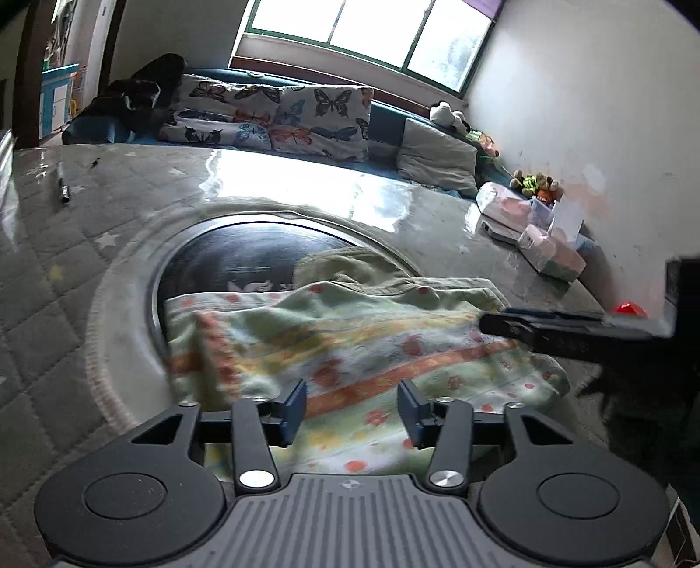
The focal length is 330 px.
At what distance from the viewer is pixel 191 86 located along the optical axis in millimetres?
1282

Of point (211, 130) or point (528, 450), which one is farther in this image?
point (211, 130)

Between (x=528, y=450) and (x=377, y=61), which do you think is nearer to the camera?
(x=528, y=450)

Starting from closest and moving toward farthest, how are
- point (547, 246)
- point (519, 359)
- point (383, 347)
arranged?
point (383, 347) < point (519, 359) < point (547, 246)

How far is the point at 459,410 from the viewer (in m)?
0.095

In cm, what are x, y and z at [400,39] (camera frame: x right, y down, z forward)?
(41.5, -231.0, 207.1)

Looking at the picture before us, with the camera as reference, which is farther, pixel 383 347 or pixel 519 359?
pixel 519 359

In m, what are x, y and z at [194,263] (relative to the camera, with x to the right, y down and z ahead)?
(-0.133, -0.038, 0.249)

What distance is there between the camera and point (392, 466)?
151 millimetres

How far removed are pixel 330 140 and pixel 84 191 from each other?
164.0 cm

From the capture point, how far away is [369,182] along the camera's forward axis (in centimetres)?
52.7

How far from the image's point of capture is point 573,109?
1.531m

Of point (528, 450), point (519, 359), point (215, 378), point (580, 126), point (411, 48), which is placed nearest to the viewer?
point (528, 450)

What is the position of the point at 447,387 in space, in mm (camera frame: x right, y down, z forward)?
(64, 53, 205)

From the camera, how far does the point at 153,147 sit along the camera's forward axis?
39.8cm

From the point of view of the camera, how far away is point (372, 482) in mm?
60

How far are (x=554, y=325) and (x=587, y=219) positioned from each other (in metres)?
1.999

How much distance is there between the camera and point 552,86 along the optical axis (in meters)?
1.639

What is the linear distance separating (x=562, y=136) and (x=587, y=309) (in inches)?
77.16

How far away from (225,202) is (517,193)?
2121mm

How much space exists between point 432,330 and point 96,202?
0.365 meters

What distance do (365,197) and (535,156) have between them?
2163 millimetres

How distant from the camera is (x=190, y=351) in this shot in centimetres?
17.6
